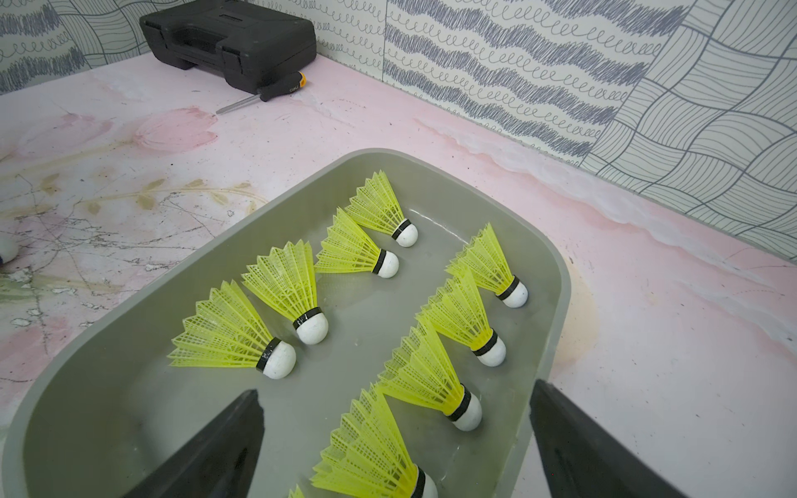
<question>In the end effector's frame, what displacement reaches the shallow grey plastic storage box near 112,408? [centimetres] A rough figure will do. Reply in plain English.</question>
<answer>From the current fingertip position, the shallow grey plastic storage box near 112,408 is reached by moving 20 cm to the left, 10 cm down and 6 cm forward.</answer>
